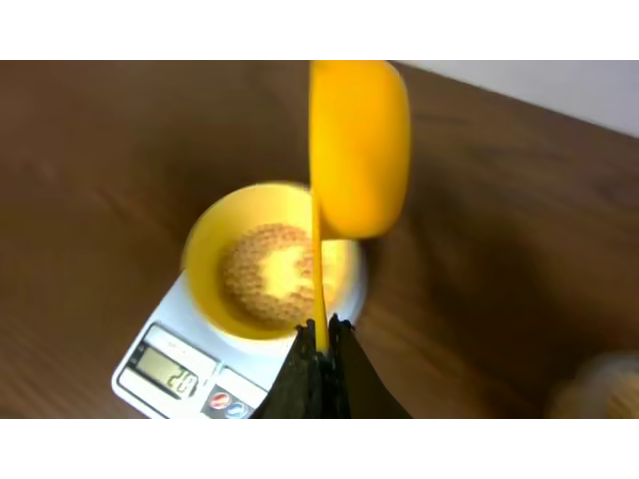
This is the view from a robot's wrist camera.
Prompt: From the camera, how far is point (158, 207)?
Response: 347 mm

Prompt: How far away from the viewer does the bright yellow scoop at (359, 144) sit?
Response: 94 mm

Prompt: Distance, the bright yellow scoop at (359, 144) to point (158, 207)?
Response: 312 mm

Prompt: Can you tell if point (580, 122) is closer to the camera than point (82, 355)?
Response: No

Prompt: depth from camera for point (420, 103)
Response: 402 mm

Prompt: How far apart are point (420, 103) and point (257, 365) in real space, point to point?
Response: 354 mm

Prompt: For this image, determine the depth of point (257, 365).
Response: 258 mm

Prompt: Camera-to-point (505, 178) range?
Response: 355 mm

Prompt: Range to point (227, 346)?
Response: 265 mm

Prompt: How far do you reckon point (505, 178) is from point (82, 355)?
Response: 457 mm

